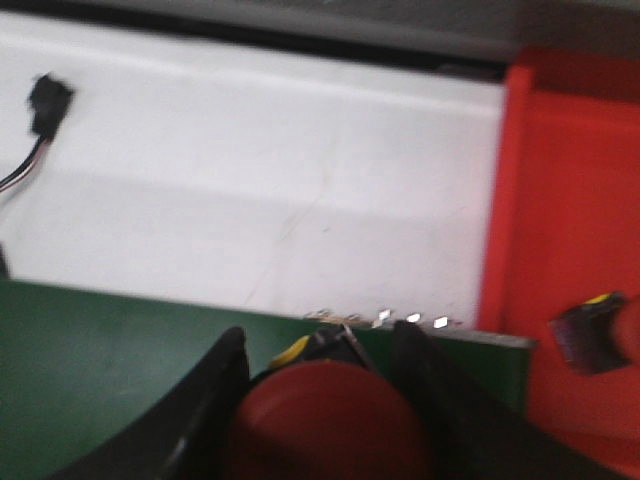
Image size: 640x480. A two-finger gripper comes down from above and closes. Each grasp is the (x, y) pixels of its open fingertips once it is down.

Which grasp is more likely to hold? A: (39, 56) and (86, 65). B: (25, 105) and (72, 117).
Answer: B

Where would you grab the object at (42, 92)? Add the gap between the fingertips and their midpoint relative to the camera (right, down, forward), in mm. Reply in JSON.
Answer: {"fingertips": [[20, 102], [79, 115]], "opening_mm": 41, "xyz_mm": [-178, -79, 323]}

